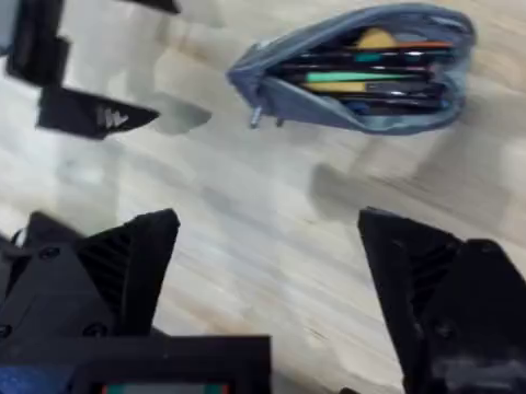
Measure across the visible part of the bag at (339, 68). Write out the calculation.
True span ≈ 21.8 cm
Endpoints: (231, 68), (468, 68)
Apparent span = 468 − 231 = 237 px
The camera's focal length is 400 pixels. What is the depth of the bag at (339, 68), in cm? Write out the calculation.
Distance = focal length × true span ÷ apparent span = 400 × 21.8 ÷ 237 = 36.8 cm
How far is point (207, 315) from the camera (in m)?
0.534
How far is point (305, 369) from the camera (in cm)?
50.4
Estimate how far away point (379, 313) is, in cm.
46.3
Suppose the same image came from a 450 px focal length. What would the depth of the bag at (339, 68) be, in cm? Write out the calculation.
Distance = focal length × true span ÷ apparent span = 450 × 21.8 ÷ 237 = 41.4 cm
